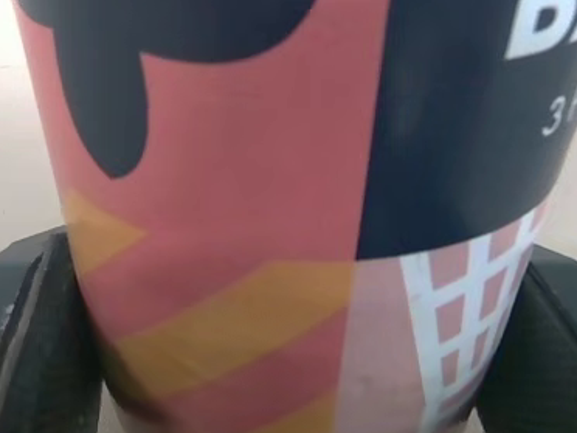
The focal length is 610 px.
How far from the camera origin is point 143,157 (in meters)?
0.052

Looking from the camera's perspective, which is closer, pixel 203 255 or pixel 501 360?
pixel 203 255

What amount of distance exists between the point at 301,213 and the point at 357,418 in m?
0.026

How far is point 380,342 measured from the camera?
0.198 ft

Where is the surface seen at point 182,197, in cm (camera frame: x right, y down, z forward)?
(-0.9, -0.2, 5.2)

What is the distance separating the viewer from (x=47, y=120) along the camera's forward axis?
0.188ft

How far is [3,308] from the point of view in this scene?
0.063 metres

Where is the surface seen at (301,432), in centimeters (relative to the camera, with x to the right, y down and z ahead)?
(0.1, 2.3, 6.6)

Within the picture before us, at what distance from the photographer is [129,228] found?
0.184 feet

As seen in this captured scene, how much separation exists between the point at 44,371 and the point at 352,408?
3.3cm

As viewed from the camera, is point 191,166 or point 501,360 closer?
point 191,166

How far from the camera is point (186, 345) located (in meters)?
0.061

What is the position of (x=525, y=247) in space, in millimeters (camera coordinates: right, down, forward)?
(24, 3, 65)

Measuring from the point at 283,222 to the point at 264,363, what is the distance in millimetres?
16

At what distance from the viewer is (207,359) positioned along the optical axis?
0.062 metres

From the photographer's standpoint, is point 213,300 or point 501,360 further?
point 501,360

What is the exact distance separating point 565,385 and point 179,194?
0.047 metres

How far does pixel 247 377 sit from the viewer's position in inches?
2.43

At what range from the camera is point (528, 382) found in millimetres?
75
